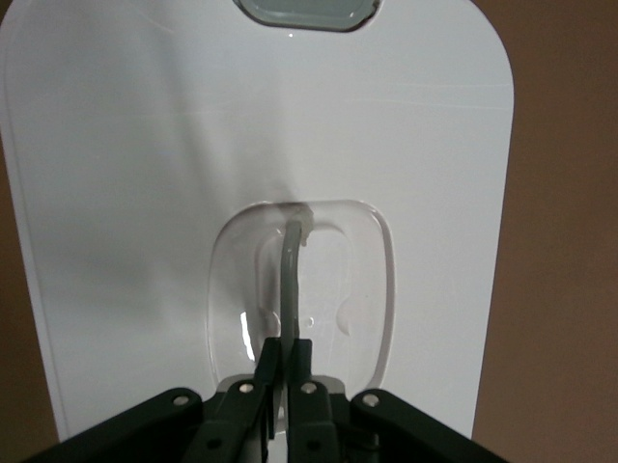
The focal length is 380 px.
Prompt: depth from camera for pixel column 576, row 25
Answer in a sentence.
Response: It's roughly 352mm from the lens.

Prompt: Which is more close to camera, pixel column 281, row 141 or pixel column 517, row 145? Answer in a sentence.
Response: That's pixel column 281, row 141.

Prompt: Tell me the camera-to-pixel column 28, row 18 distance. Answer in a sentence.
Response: The depth is 152mm.

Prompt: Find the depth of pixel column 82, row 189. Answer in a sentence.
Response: The depth is 174mm.

